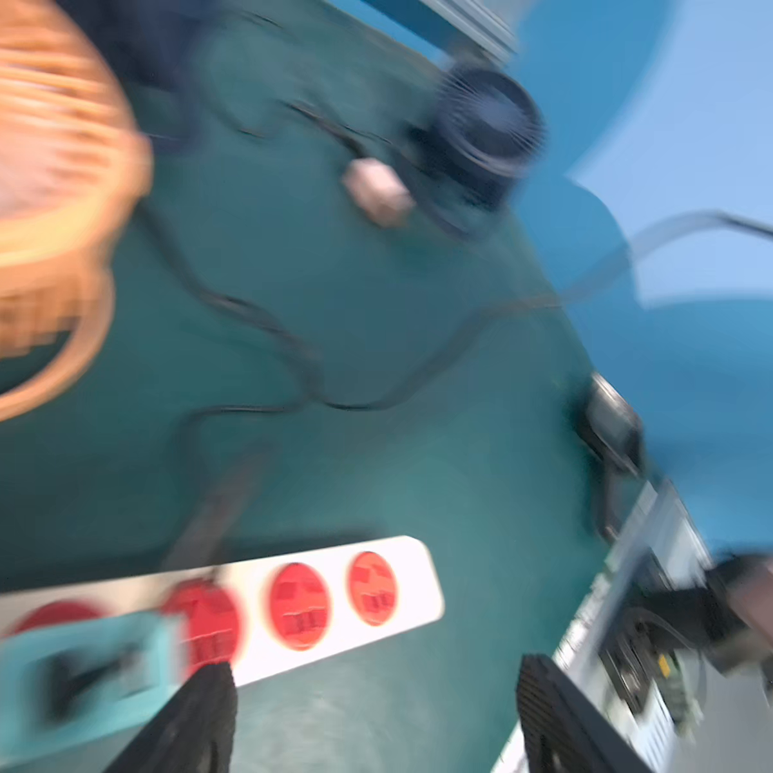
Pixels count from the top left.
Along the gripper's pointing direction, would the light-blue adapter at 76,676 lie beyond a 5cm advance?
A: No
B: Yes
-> A: No
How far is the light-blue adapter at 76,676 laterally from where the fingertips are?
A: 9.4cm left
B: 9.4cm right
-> A: 9.4cm left
